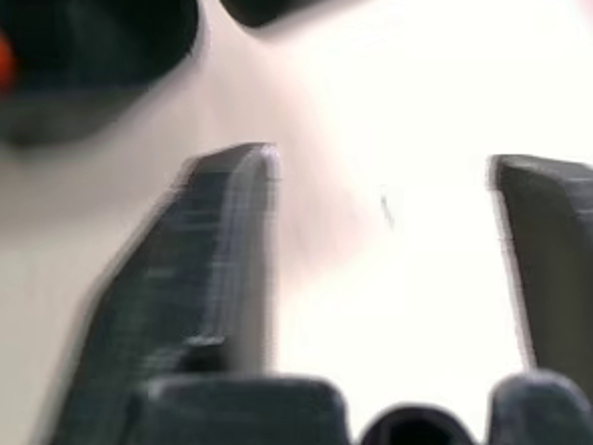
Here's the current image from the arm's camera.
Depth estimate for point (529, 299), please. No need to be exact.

Somewhere near 0.10 m.

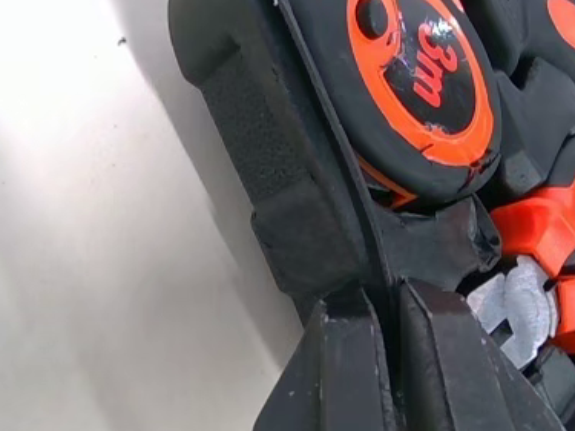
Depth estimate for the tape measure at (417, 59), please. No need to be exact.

Somewhere near 0.12 m.

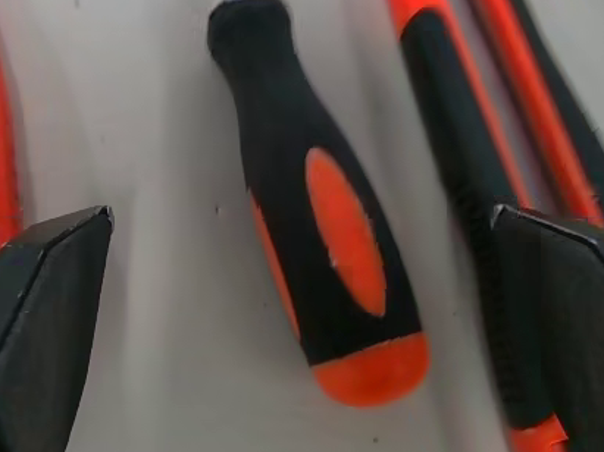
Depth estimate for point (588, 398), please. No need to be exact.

Somewhere near 0.08 m.

